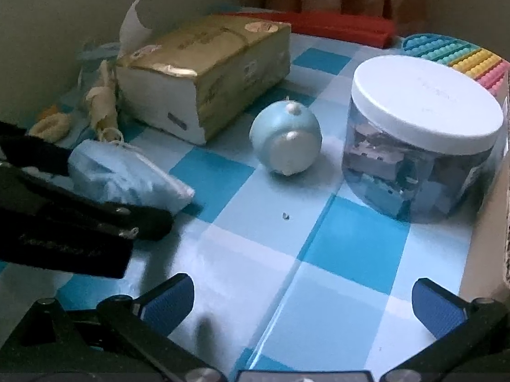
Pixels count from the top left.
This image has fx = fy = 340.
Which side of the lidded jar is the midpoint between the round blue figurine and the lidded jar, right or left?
left
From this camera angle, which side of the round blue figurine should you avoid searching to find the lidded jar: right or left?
left
